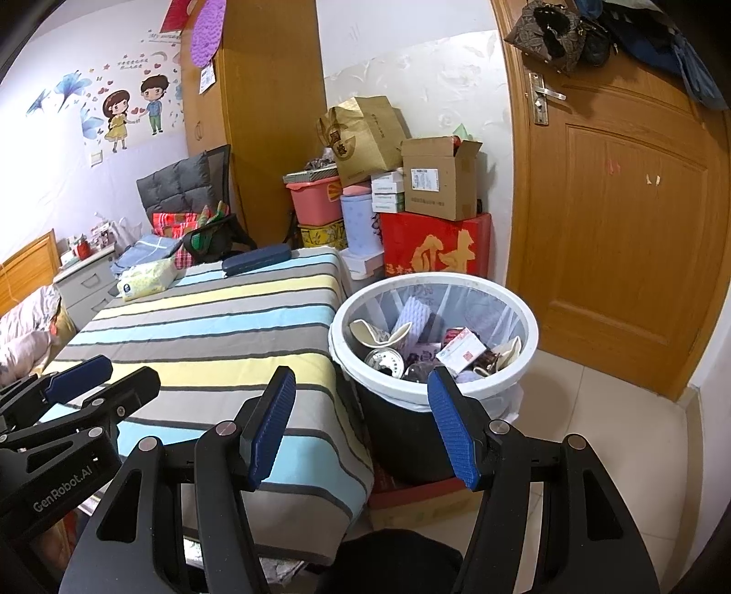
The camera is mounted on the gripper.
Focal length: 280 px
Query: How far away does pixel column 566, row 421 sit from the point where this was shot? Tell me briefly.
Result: Close to 63.1 cm.
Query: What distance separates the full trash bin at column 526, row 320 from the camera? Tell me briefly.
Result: Looks like 28.5 cm.
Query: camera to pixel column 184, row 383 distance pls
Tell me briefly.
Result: Roughly 25.8 cm.
